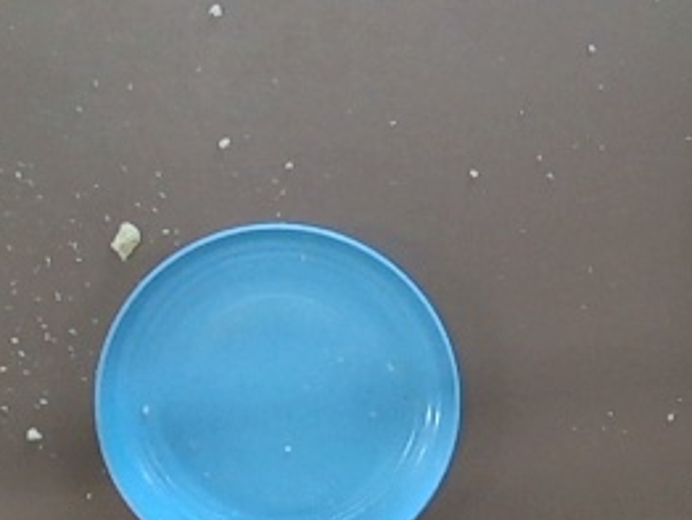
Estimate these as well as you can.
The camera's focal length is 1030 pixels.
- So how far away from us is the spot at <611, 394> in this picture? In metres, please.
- 0.587 metres
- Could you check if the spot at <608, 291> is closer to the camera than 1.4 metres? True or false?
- True
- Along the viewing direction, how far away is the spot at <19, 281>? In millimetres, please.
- 563 millimetres
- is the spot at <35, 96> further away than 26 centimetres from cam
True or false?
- True
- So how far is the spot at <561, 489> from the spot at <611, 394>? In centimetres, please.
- 6.3 centimetres
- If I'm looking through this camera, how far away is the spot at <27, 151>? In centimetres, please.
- 55.7 centimetres
